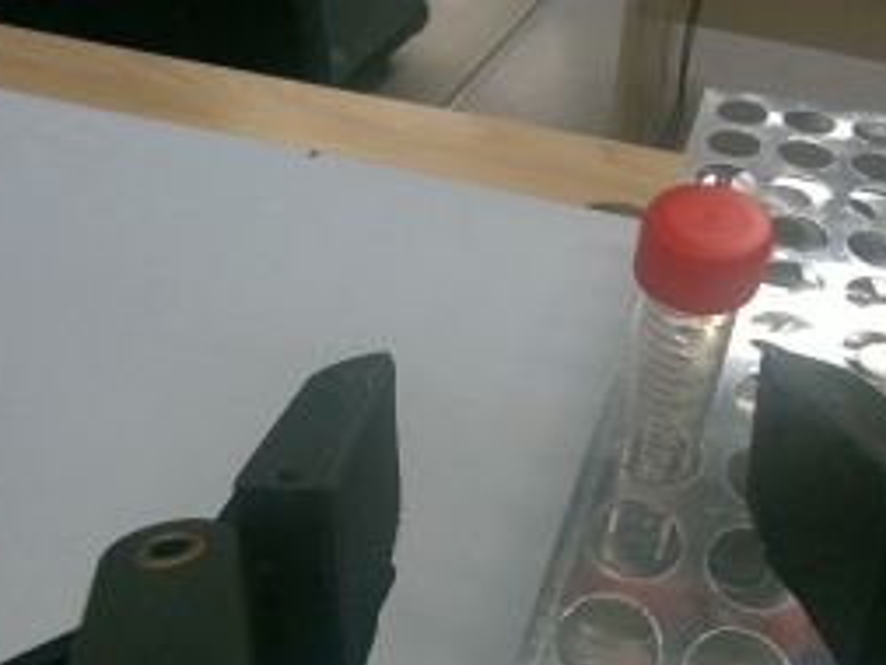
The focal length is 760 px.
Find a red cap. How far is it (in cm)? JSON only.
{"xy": [705, 243], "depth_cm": 11.6}
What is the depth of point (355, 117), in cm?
44.4
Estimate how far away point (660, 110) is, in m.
1.52
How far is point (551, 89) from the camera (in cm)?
190.1
